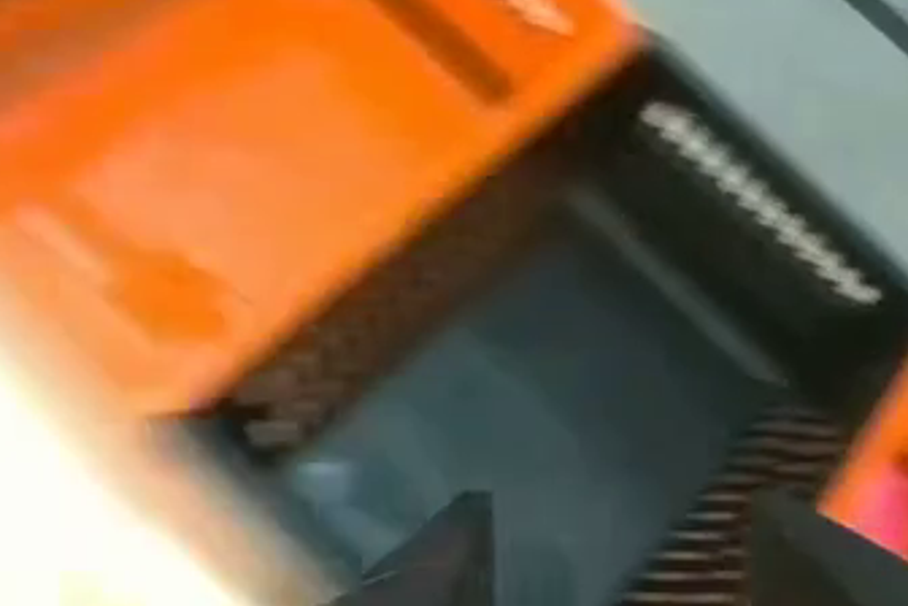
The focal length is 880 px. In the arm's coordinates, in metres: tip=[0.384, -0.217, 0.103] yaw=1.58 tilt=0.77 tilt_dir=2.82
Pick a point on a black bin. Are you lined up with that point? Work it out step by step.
Black bin: pixel (563, 463)
Going straight down, the gripper lands at: (438, 604)
Gap right in the image ≈ 0.031 m
Gap up in the image ≈ 0.038 m
Image right, in the arm's axes = (cos(yaw), sin(yaw)) = (cos(1.58), sin(1.58)) = (-0.009, 1.000)
Image up, in the arm's axes = (-sin(yaw), cos(yaw)) = (-1.000, -0.009)
Move = gap right × image right + gap up × image up = 0.031 × (-0.009, 1.000) + 0.038 × (-1.000, -0.009) = (-0.038, 0.031) m
Target = tip + move = (0.384, -0.217) + (-0.038, 0.031) = (0.346, -0.186) m
Length of the move = √((-0.038)² + 0.031²) = 0.049 m
Lined up (within 0.02 m)? 0.049 ≥ 0.02, so no
